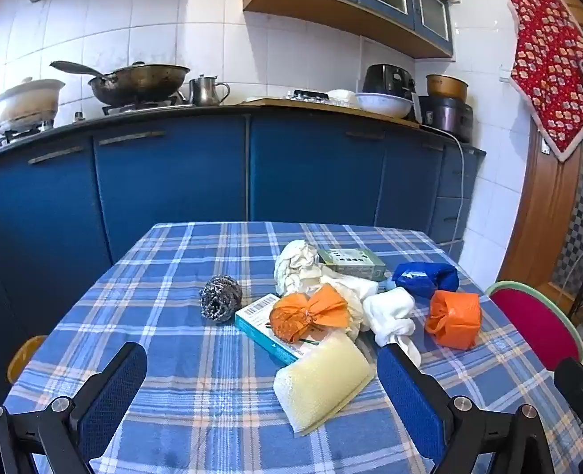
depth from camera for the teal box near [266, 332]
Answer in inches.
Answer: 9.2
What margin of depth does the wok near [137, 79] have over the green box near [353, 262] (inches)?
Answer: 9.8
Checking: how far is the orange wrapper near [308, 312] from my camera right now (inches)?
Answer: 9.0
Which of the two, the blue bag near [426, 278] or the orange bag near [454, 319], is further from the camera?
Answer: blue bag
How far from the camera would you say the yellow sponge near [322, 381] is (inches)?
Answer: 7.0
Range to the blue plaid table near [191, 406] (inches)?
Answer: 6.7
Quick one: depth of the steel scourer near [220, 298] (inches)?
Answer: 10.0
